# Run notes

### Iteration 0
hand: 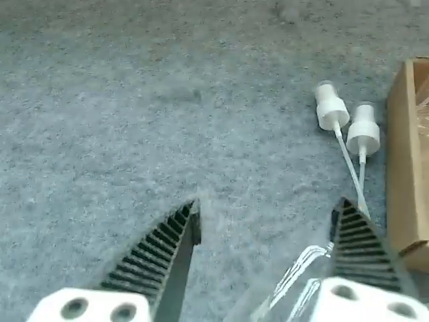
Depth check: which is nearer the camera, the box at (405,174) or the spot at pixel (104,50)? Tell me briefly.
Looks like the box at (405,174).

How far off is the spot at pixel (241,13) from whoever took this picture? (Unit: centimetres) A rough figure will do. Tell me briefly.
I'd estimate 34 cm.

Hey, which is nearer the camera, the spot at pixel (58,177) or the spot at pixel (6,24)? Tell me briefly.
the spot at pixel (58,177)


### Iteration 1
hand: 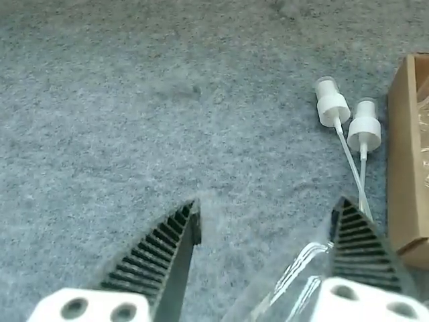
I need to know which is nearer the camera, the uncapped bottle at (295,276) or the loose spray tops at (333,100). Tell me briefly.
The uncapped bottle, by the look of it.

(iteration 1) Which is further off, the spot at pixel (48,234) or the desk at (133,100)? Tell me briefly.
The desk at (133,100) is farther.

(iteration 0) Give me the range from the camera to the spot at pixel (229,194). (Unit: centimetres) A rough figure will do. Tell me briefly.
I'd estimate 22 cm.

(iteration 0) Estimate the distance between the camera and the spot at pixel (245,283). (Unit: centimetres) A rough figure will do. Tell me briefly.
It's roughly 19 cm from the lens.

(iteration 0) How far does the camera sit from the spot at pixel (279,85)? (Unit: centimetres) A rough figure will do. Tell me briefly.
It's about 28 cm away.

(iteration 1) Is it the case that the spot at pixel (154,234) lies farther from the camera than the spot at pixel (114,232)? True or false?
False.

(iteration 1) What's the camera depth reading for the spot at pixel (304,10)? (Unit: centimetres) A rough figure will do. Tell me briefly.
The spot at pixel (304,10) sits about 33 cm away.

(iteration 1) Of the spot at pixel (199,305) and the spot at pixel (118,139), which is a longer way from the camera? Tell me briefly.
I'd go with the spot at pixel (118,139).

